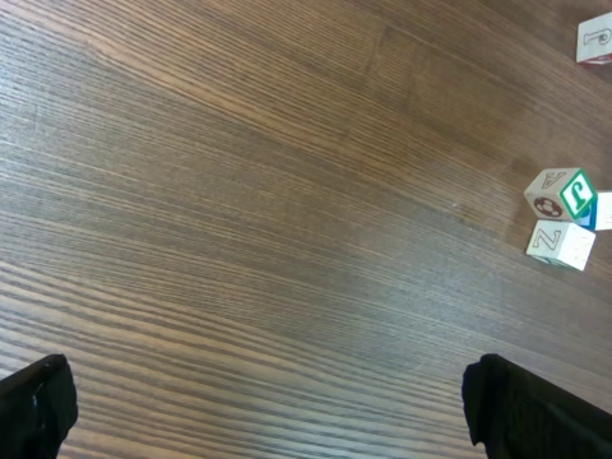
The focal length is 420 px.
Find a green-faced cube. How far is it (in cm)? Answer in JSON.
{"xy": [560, 195], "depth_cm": 30.2}
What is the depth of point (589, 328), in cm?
36.7
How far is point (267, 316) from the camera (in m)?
0.273
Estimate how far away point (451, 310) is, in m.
0.318
